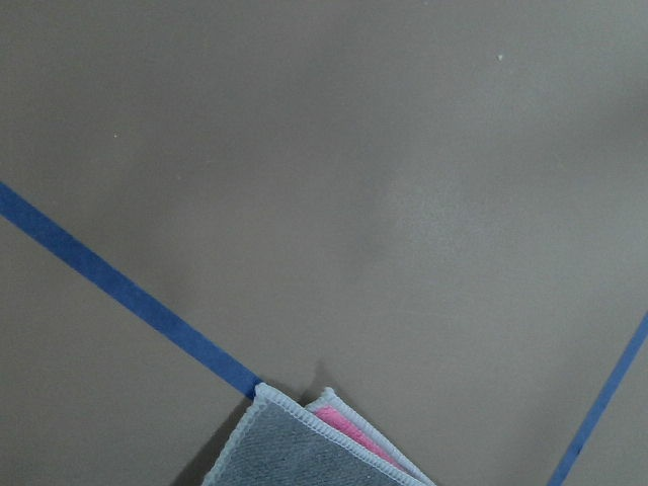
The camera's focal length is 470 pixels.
- point 368,300 distance to camera: 23.6 cm
- point 267,384 depth from viewpoint: 22.0 cm
- closest to lens, point 509,443 or point 237,236: point 237,236
- nearest pick (point 376,168, point 19,17): point 19,17
- depth at point 610,124: 28.4 cm
